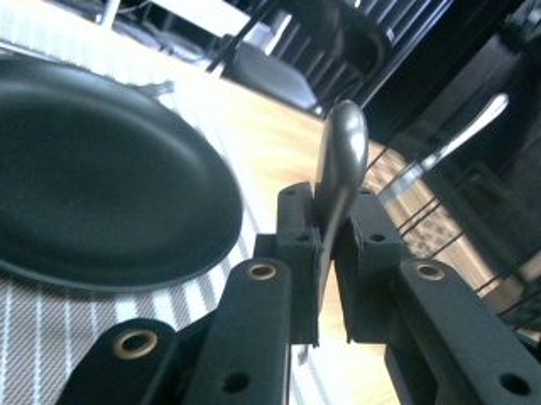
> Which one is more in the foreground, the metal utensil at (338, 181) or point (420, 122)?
Looks like the metal utensil at (338, 181).
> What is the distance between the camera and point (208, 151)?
Roughly 335mm.
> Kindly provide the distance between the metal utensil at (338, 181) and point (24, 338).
The distance is about 181mm.
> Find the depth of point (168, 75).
Point (168, 75) sits about 456mm away.
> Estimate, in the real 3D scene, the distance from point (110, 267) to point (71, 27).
Roughly 319mm in a straight line.
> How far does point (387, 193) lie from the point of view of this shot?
It's 418mm away.
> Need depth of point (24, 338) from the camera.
Its depth is about 180mm.
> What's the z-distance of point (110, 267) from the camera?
Looks like 217mm.
